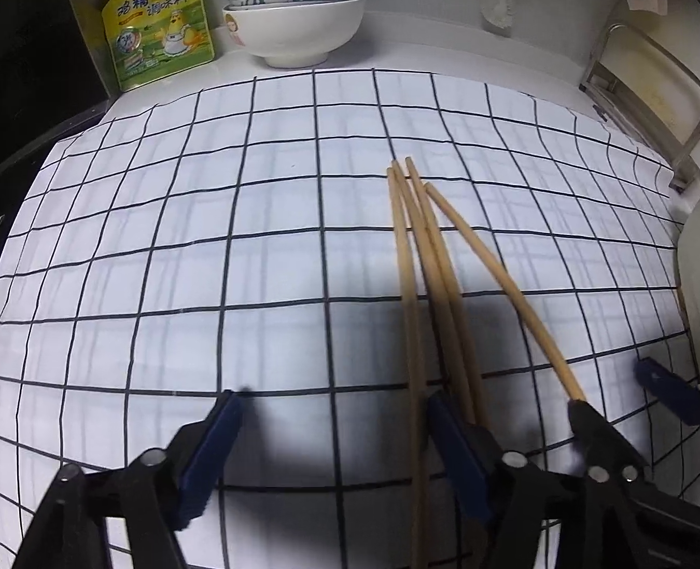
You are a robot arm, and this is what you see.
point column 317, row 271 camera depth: 14.7 centimetres
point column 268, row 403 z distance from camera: 11.7 centimetres
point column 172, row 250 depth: 15.1 centimetres
